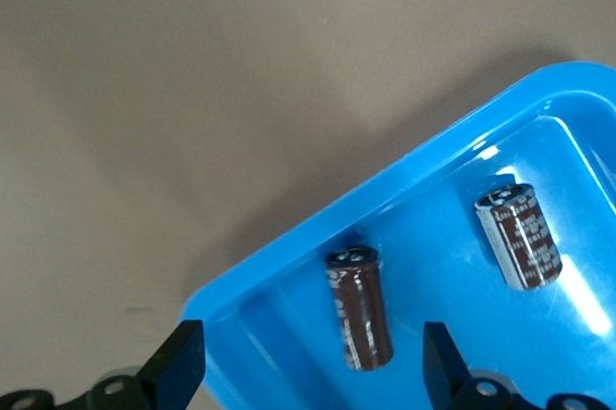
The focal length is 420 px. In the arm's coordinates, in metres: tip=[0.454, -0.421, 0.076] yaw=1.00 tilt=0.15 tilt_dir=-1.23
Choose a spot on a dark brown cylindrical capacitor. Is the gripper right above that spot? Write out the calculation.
Dark brown cylindrical capacitor: pixel (357, 303)
Going straight down, the gripper lands at: (329, 287)
Error right in the picture: about 0.014 m
Error up in the picture: about -0.007 m
Picture right, in the arm's axes = (cos(yaw), sin(yaw)) = (cos(1.00), sin(1.00)) = (0.540, 0.841)
Picture up, in the arm's axes = (-sin(yaw), cos(yaw)) = (-0.841, 0.540)
Move = error right * picture right + error up * picture up = 0.014 * (0.540, 0.841) + (-0.007) * (-0.841, 0.540) = (0.013, 0.008) m
New position = tip + move = (0.454, -0.421) + (0.013, 0.008) = (0.467, -0.413) m
Distance to move = sqrt(0.013^2 + 0.008^2) = 0.015 m
Lined up (within 0.02 m)? 0.015 < 0.02, so yes
